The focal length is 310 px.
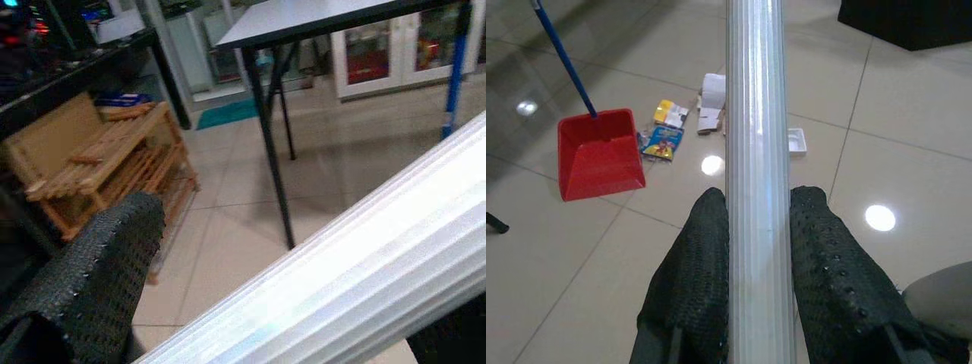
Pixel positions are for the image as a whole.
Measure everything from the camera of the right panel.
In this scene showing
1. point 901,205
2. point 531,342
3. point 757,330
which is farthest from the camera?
point 901,205

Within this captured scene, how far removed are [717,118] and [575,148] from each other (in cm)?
50.2

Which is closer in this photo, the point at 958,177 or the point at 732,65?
the point at 732,65

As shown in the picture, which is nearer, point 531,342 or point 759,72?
point 759,72

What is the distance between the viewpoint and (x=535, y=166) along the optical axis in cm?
102.8

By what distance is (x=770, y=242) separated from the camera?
8.2 centimetres

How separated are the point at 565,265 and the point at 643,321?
91.5cm

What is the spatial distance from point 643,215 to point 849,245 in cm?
90.5

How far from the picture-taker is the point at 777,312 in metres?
0.077

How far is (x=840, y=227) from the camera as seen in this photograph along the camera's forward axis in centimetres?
7.3

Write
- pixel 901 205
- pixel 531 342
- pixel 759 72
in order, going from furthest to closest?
pixel 901 205
pixel 531 342
pixel 759 72

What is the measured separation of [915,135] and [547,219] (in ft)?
4.086

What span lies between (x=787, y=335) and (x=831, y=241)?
0.029 meters

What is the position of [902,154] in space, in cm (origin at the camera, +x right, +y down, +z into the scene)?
(58.1, -8.4, 103.6)

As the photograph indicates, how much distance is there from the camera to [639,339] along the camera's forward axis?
0.205ft

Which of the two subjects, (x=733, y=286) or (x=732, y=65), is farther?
(x=732, y=65)

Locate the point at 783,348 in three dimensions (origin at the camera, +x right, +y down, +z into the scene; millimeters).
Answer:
(13, 42, 76)

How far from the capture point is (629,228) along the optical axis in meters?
0.898

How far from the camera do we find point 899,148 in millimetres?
1053

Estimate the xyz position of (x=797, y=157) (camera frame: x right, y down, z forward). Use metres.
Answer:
(0.225, -0.076, 1.040)

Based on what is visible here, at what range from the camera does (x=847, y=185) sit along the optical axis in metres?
0.976

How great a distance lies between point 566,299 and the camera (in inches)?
31.23

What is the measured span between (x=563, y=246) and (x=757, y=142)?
935 millimetres
